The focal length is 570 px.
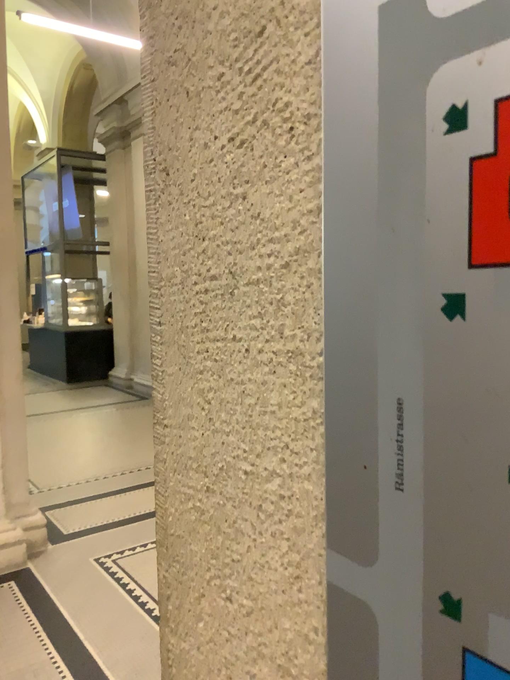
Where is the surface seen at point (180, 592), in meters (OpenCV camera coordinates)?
(-0.06, 0.20, 0.43)

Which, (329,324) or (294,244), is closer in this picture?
(329,324)

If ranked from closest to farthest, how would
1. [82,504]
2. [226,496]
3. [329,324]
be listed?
[329,324]
[226,496]
[82,504]

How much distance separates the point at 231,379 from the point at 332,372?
0.10 meters

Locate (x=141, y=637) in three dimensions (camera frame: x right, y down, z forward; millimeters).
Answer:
(-527, 1422, 2650)

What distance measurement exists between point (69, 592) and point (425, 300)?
338 cm

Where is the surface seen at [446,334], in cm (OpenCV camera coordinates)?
(7, 0, 21)

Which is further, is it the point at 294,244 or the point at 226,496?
the point at 226,496

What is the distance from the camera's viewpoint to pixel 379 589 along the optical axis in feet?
0.79

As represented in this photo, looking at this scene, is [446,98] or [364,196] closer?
[446,98]

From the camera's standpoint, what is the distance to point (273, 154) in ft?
0.99

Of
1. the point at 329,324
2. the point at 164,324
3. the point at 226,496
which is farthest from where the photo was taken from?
the point at 164,324

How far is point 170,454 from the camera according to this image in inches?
16.5

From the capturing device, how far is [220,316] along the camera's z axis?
35 centimetres

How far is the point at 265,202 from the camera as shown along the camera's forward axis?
31 cm

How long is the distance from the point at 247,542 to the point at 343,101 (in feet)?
0.84

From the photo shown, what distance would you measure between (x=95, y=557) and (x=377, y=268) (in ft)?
12.0

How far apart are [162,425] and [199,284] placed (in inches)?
4.5

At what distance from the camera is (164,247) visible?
0.41m

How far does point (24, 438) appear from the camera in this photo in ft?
12.2

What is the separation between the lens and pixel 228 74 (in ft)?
1.08

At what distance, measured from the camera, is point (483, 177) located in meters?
0.19

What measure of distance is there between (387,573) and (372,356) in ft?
0.30
